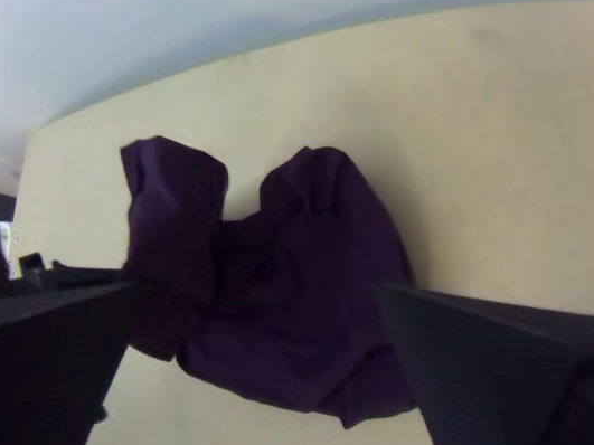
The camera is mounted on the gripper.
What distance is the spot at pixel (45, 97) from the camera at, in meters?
0.594 m

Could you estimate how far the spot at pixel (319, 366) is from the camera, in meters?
0.313 m

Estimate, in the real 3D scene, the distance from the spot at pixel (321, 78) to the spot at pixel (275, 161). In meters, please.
0.106 m

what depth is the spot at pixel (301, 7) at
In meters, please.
0.422 m

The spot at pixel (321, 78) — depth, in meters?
0.403 m

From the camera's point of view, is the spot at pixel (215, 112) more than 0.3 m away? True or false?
true

